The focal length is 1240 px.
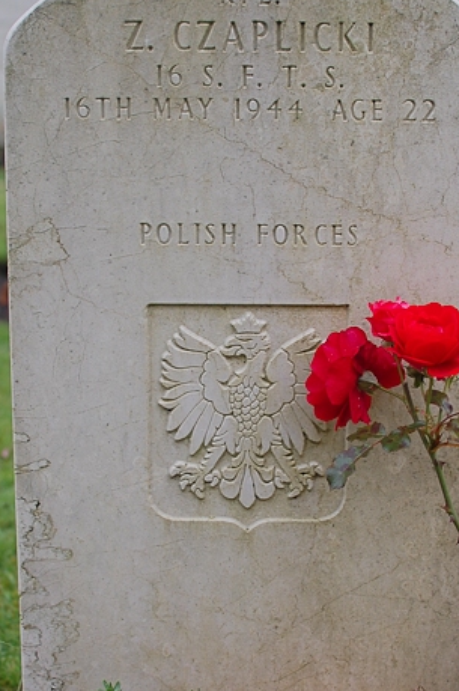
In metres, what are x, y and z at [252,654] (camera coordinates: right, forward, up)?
(0.05, 2.58, -0.64)

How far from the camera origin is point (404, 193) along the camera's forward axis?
2421mm

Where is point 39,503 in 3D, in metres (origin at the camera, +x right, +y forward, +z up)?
(-0.38, 2.52, -0.32)

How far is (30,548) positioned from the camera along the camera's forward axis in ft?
8.32

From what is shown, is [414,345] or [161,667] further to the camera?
[161,667]

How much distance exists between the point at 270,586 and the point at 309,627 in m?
0.12

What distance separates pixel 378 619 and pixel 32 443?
80 cm

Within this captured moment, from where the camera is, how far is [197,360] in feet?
8.21

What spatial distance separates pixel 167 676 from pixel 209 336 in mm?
723

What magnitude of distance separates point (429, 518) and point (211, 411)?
496mm

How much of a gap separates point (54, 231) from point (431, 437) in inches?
32.5

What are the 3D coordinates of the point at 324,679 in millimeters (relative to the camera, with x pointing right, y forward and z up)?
(198, 2583, -701)

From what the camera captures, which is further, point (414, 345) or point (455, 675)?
point (455, 675)

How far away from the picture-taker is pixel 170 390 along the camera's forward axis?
2.51 metres

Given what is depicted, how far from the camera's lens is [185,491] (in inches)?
99.9

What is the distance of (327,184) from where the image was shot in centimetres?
242

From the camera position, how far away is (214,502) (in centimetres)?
255

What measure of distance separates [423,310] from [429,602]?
0.68 meters

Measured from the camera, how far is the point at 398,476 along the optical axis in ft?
8.23

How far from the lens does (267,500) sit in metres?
2.54
